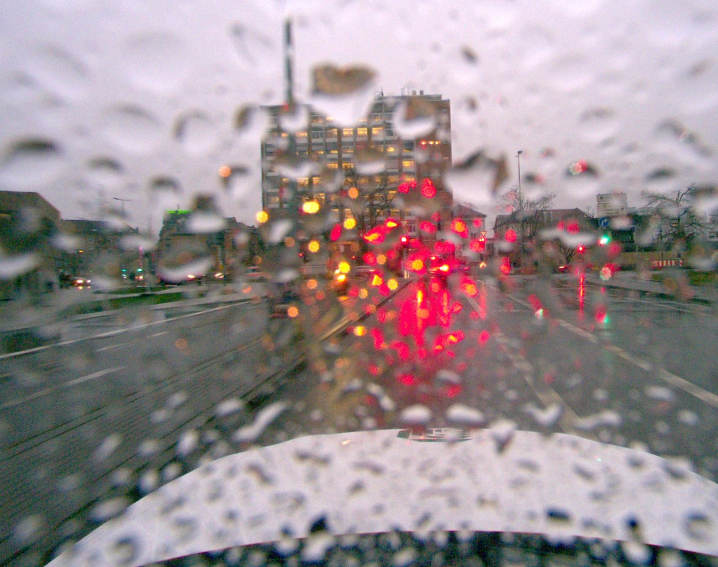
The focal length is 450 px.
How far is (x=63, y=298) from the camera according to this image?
53.1 feet

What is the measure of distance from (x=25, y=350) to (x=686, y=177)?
28.3m

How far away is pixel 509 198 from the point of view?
3528 cm

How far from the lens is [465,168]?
118ft

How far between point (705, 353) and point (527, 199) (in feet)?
70.8

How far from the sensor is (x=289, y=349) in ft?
24.4

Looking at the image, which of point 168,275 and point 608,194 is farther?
point 168,275

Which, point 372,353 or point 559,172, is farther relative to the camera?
point 559,172

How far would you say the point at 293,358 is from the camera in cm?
694

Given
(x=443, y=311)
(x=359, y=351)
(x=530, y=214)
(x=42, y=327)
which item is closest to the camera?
(x=359, y=351)

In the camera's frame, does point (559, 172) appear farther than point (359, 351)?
Yes

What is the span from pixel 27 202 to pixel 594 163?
131 ft

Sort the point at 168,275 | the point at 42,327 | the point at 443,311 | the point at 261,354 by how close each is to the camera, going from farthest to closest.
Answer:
1. the point at 168,275
2. the point at 443,311
3. the point at 42,327
4. the point at 261,354

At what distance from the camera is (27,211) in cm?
3716

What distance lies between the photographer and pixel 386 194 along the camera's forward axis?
3452 cm

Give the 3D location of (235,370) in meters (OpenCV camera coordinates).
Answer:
(-1.53, 1.10, 6.20)

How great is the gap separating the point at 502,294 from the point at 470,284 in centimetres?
261

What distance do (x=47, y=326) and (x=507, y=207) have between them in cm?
3069

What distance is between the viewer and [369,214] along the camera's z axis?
34.8 metres

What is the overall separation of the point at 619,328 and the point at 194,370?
8.18 m

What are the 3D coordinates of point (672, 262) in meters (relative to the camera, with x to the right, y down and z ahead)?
(30.81, -2.01, 39.59)

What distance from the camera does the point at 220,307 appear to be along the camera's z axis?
18.1 m

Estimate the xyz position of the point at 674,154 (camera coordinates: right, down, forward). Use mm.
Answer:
(17572, -7061, 22113)
